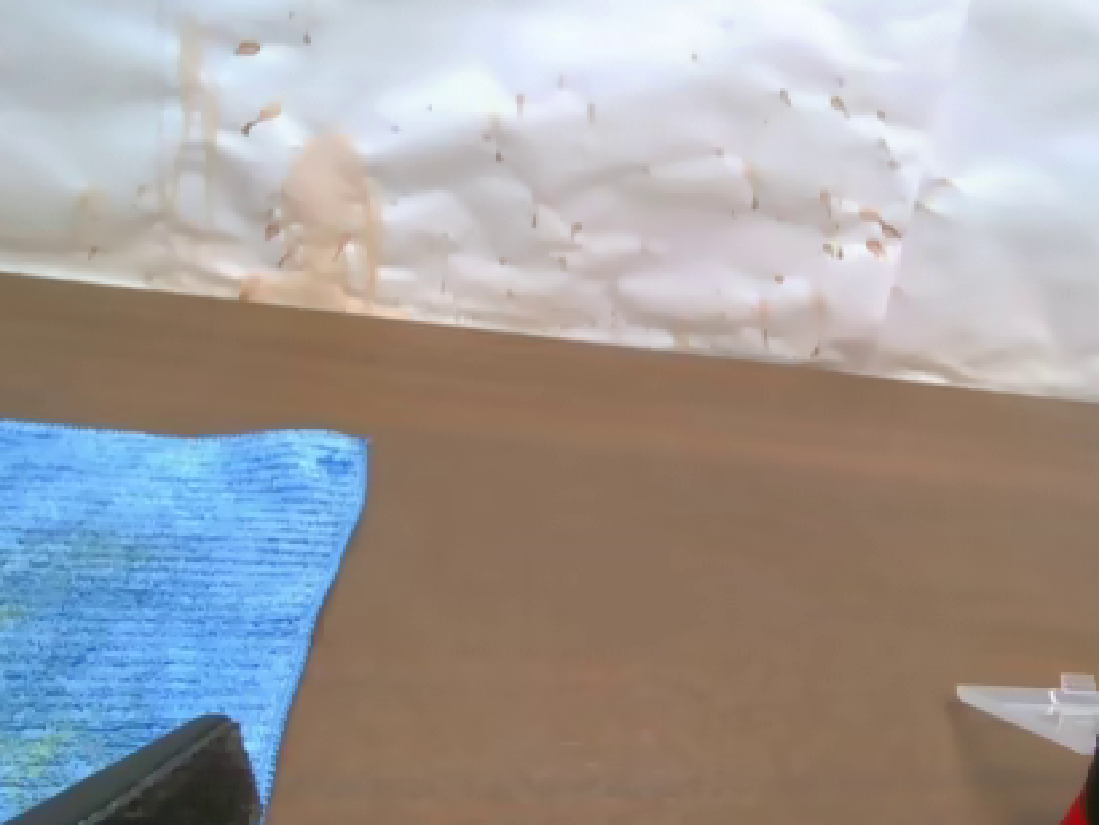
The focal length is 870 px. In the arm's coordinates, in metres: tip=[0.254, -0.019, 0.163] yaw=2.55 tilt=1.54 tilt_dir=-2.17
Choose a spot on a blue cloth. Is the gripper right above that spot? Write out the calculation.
Blue cloth: at (73, 574)
Where the gripper would land: below the picture
Offset right in the picture ≈ -0.216 m
Offset up in the picture ≈ 0.196 m
Picture right, in the arm's axes = (cos(yaw), sin(yaw)) = (cos(2.55), sin(2.55)) = (-0.830, 0.558)
Picture up, in the arm's axes = (-sin(yaw), cos(yaw)) = (-0.558, -0.830)
Move = offset right × picture right + offset up × picture up = -0.216 × (-0.830, 0.558) + 0.196 × (-0.558, -0.830) = (0.070, -0.283) m
Target = tip + move = (0.254, -0.019) + (0.070, -0.283) = (0.324, -0.302) m
Length of the move = √(0.070² + (-0.283)²) = 0.292 m
Lined up (within 0.02 m)? 0.292 ≥ 0.02, so no
